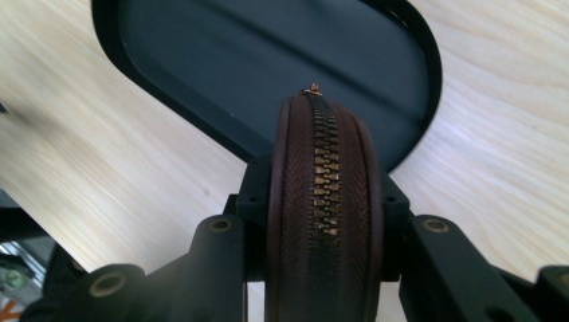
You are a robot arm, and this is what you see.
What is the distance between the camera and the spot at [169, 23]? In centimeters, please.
25.9 cm
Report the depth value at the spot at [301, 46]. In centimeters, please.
23.0 cm
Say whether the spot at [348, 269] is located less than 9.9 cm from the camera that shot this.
yep
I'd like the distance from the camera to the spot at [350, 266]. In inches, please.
2.8 in
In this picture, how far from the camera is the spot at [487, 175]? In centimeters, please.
20.7 cm
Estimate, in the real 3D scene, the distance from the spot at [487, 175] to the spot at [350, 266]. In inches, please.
7.4 in
